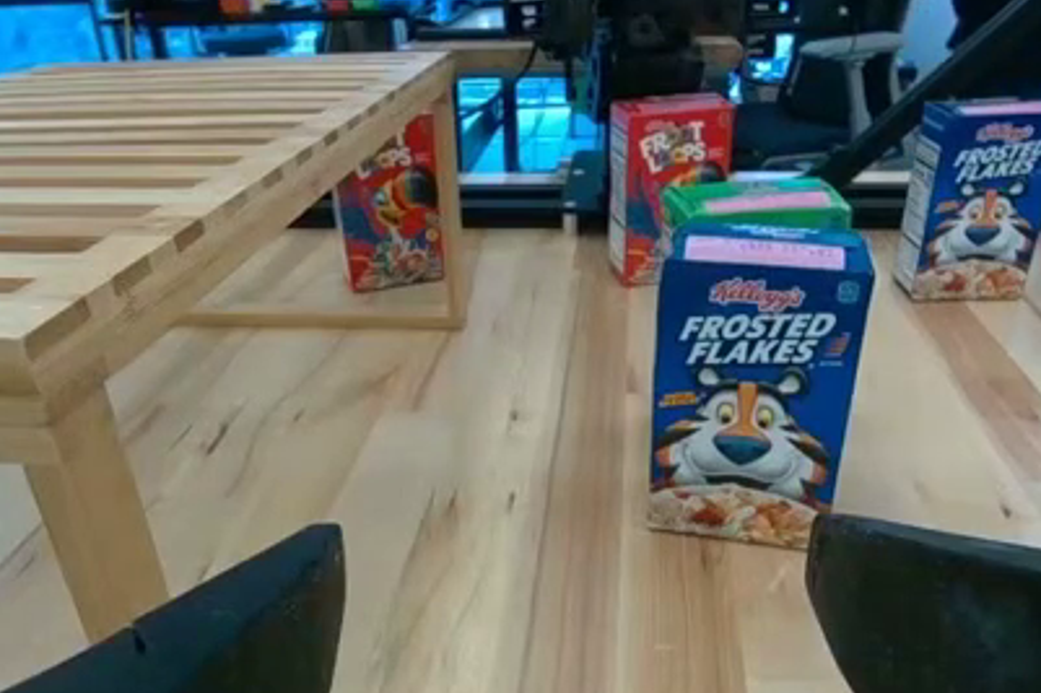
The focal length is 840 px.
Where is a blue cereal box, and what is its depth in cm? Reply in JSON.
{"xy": [767, 286], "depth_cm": 30.9}
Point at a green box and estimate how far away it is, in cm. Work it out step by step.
Position in the image: (795, 201)
Edge pixels: (666, 210), (844, 202)
Apparent span = √((844 − 666)² + (210 − 202)²) = 178 px
True span ≈ 7.5 cm
Distance = focal length × true span / apparent span = 840 × 7.5 / 178 = 35.4 cm
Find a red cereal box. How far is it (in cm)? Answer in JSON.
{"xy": [388, 195], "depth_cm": 60.9}
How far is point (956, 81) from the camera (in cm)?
66.4
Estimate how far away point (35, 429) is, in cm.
16.2
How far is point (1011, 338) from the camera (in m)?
0.531
